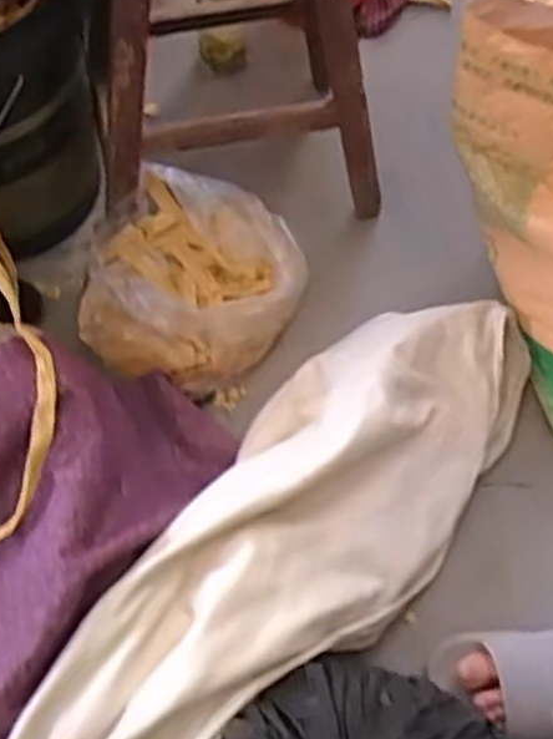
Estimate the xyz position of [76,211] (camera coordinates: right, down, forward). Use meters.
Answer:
(-0.258, -0.204, 1.077)

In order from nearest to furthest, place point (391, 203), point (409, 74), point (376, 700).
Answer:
point (376, 700) < point (391, 203) < point (409, 74)

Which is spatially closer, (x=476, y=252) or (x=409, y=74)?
(x=476, y=252)

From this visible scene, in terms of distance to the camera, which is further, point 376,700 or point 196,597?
point 196,597

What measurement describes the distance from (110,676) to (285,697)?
0.16m

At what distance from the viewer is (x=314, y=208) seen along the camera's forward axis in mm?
1117

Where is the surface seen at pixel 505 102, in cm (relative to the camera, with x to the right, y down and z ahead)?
(23.3, -27.3, 85.6)

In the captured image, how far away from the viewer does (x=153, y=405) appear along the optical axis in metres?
0.96

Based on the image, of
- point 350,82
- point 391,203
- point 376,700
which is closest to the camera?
point 376,700

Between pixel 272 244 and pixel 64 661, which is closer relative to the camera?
pixel 64 661

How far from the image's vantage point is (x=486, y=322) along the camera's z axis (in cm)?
97.9

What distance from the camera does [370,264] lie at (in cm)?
115.1

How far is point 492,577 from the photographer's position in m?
0.95

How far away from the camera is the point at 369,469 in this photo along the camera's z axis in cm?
89.9

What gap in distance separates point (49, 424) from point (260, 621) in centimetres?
27.2

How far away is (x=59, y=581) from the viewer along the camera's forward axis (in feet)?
2.45

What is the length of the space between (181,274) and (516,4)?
464 millimetres

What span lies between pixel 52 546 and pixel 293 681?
0.817 ft

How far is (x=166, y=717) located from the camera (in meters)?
0.74

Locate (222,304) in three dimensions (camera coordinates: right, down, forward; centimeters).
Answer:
(-6.1, -7.3, 94.7)

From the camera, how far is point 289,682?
779mm

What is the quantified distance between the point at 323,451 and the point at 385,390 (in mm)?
104

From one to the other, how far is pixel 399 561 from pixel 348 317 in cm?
37.1
